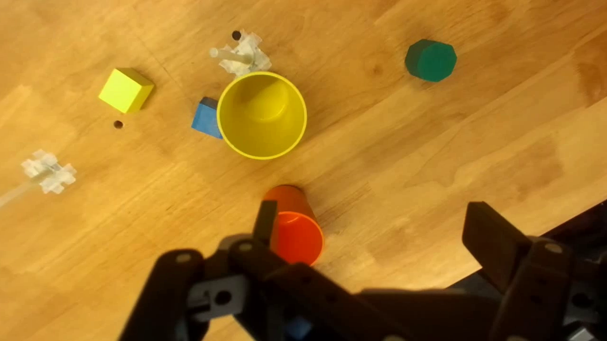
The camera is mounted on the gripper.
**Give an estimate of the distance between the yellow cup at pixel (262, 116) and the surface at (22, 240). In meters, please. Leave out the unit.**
0.332

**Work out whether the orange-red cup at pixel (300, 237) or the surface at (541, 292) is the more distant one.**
orange-red cup at pixel (300, 237)

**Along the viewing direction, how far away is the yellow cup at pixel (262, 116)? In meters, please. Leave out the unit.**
0.384

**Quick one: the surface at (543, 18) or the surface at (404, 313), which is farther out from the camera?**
surface at (543, 18)

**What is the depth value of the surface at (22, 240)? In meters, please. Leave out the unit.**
0.423

